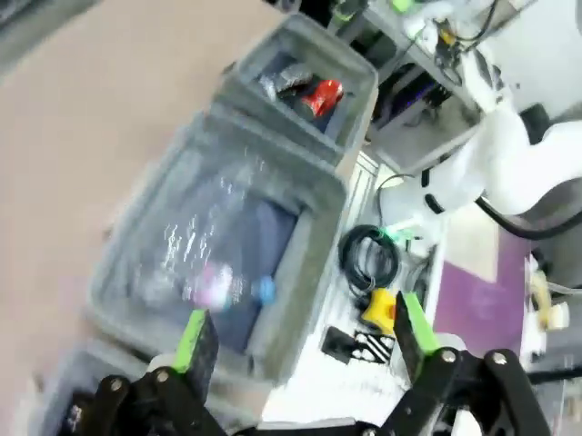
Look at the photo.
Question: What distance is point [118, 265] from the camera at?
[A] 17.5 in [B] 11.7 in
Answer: [B] 11.7 in

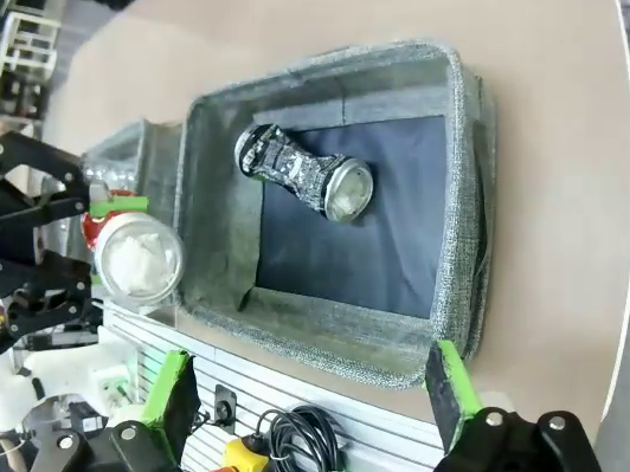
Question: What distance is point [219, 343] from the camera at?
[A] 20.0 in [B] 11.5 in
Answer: [A] 20.0 in

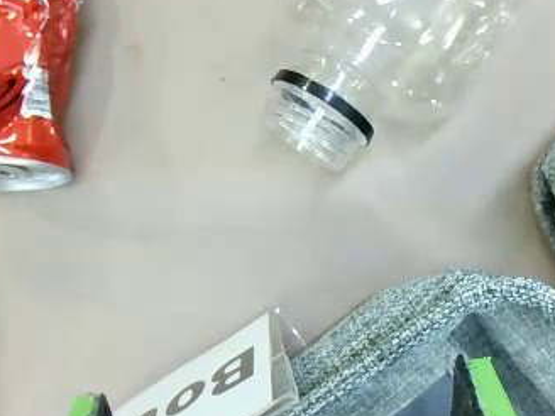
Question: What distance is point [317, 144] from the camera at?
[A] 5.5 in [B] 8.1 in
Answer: [B] 8.1 in

